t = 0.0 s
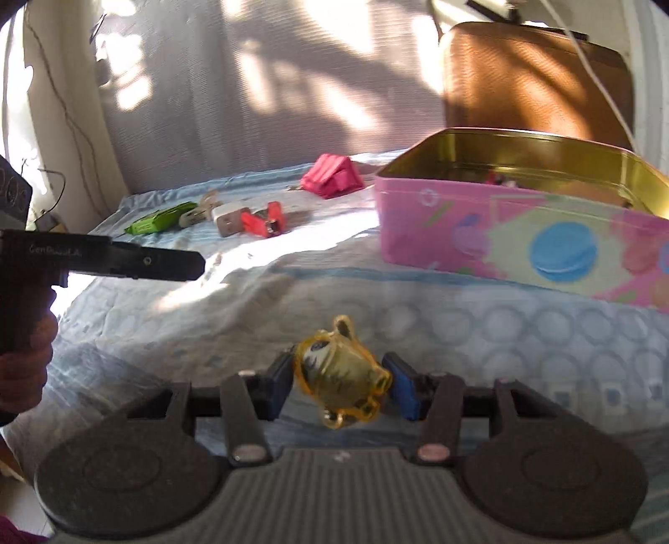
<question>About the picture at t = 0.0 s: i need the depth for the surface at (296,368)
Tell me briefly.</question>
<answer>Approximately 119 millimeters.</answer>
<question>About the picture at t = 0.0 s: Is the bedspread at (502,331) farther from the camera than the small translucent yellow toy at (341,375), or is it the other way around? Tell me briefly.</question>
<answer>The bedspread, it's more distant.</answer>
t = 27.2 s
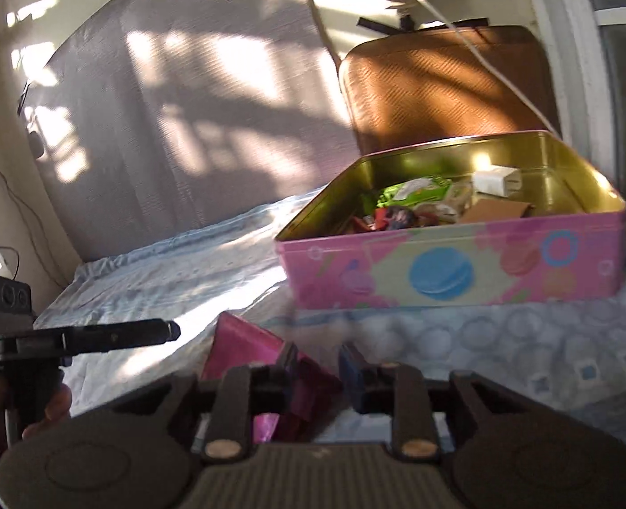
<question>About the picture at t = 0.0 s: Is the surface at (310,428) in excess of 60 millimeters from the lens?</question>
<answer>Yep.</answer>
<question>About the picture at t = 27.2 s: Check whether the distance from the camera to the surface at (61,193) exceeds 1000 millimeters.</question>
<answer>Nope.</answer>
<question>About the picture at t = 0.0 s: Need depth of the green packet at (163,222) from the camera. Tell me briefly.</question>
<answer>It's 416 millimeters away.</answer>
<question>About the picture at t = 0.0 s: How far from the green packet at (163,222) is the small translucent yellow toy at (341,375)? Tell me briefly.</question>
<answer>The distance is about 428 millimeters.</answer>
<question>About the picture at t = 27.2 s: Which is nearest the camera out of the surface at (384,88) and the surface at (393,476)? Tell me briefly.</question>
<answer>The nearer one is the surface at (393,476).</answer>
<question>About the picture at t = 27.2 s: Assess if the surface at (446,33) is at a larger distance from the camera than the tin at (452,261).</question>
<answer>Yep.</answer>
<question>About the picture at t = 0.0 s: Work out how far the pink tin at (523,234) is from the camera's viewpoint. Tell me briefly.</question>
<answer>Roughly 186 millimeters.</answer>
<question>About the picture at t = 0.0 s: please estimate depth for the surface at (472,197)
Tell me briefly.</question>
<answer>191 millimeters.</answer>
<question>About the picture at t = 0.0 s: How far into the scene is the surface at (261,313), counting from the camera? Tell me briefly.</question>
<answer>Estimated at 210 millimeters.</answer>
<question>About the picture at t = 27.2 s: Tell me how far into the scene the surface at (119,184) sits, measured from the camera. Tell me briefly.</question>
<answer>637 millimeters, roughly.</answer>
